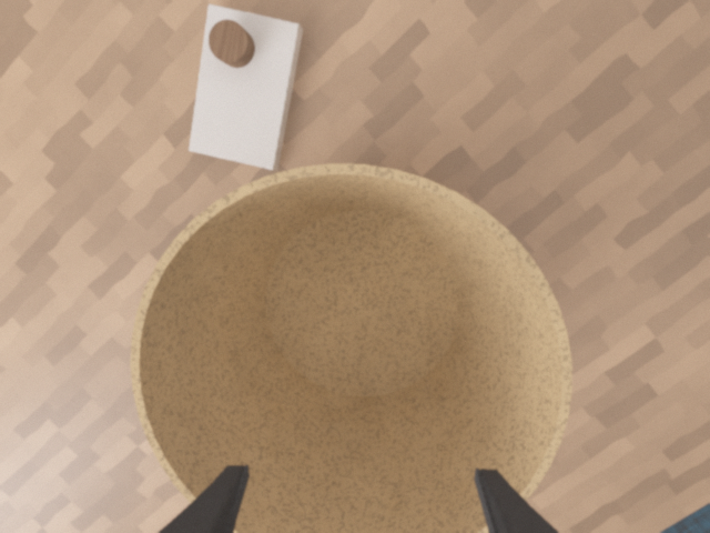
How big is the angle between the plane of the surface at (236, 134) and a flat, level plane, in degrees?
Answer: 0°.
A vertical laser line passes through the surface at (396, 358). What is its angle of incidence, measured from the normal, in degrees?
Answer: 0°.
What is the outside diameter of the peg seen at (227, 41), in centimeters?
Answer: 2.0 centimetres.
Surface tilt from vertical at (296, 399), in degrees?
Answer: 19°.
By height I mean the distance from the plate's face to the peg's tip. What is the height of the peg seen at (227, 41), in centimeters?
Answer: 1.3 centimetres.
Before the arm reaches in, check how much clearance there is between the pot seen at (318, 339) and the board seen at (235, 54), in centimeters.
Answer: 2.8 centimetres.
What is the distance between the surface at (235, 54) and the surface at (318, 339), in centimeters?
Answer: 16.1 centimetres.
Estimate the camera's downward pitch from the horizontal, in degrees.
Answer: 77°.
